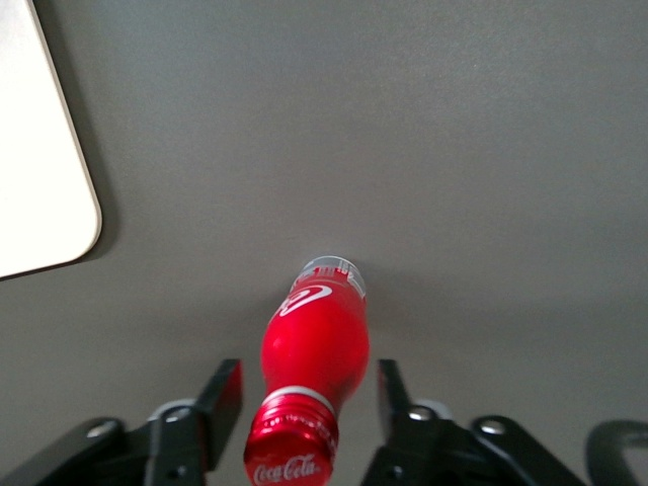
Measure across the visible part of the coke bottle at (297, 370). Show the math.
Actual size: about 4.0 cm
Opposite edges: (261, 365), (360, 381)
Size in pixels = sqrt((360 - 261)^2 + (381 - 365)^2) = 100 px
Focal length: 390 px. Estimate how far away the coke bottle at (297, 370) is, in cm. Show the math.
Depth = focal length * actual size / size in pixels = 390 * 4.0 / 100 = 15.6 cm
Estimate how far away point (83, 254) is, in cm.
29.0
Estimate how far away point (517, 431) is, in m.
0.096
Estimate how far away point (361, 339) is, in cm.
16.8
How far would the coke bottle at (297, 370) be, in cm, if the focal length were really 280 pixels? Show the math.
Depth = focal length * actual size / size in pixels = 280 * 4.0 / 100 = 11.2 cm
